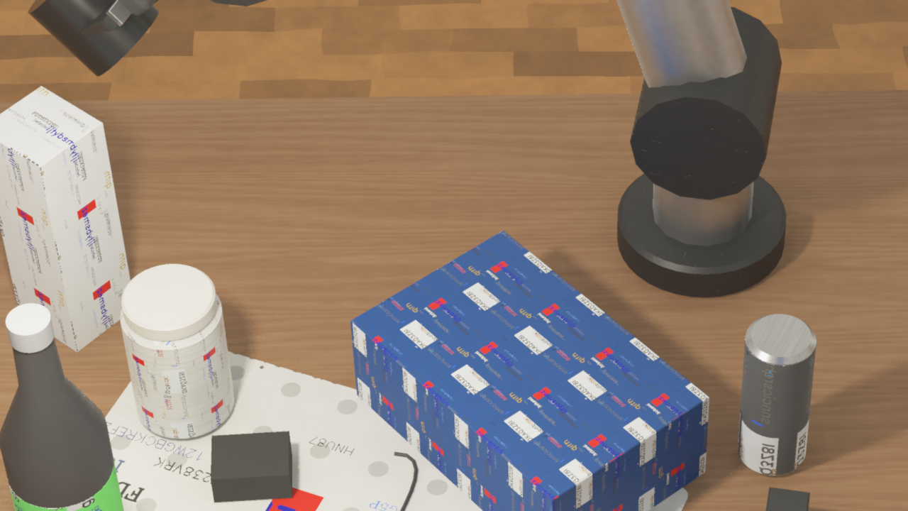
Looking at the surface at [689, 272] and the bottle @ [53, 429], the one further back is the surface at [689, 272].
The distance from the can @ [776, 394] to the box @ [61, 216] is 0.58m.
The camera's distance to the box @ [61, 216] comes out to 1.97m.
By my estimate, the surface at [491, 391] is 1.90m from the camera.
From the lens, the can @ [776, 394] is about 1.88m away.
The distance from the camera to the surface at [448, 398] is 1.90m.
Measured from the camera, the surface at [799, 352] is 1.86m away.
